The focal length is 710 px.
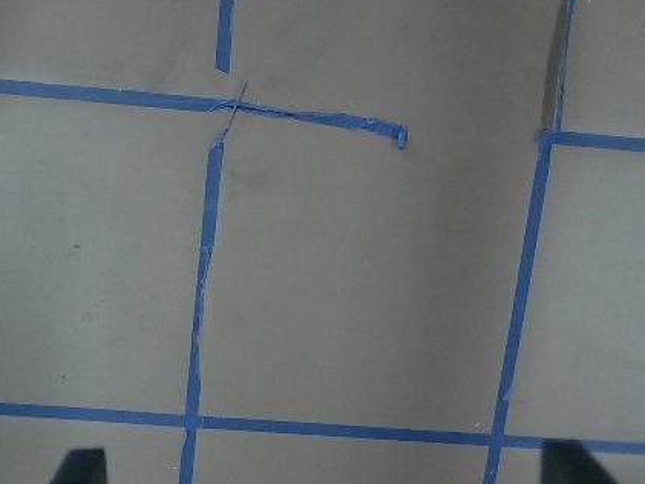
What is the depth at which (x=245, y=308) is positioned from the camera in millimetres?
529

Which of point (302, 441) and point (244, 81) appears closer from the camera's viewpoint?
point (244, 81)

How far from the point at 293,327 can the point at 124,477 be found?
17.6cm

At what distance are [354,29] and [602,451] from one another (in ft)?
1.260

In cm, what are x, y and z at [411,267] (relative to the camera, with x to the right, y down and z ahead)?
(6.5, 1.8, 53.7)

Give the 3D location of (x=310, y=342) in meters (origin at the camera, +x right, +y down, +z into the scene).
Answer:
(-0.010, 0.075, 0.541)

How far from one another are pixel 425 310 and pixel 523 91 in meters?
0.175

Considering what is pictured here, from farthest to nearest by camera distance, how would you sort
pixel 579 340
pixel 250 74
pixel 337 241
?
pixel 579 340 → pixel 337 241 → pixel 250 74

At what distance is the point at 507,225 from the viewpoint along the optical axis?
1.769 ft

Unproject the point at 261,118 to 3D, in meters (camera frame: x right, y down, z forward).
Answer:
(-0.043, -0.087, 0.498)

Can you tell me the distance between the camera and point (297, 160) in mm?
508

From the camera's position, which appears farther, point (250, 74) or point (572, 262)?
point (572, 262)

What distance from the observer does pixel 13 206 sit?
0.490 meters

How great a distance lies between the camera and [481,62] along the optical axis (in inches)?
20.02

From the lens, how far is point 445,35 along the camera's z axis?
501 millimetres

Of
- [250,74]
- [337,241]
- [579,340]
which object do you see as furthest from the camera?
[579,340]

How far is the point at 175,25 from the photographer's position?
476 millimetres

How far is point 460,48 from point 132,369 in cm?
33.5

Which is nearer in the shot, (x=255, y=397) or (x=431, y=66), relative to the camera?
(x=431, y=66)

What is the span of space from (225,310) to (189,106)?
152 mm

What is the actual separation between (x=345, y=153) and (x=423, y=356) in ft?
0.548

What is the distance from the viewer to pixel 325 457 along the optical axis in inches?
22.20

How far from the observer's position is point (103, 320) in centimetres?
51.7
